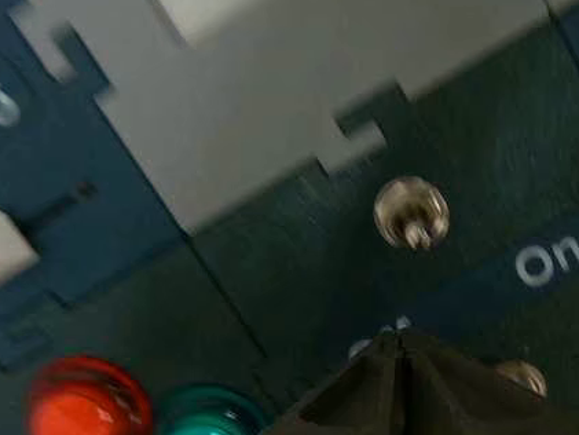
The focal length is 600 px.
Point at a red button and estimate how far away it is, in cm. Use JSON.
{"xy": [88, 399], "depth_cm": 14.7}
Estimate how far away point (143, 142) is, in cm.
13.9
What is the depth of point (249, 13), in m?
0.13
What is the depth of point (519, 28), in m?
0.13
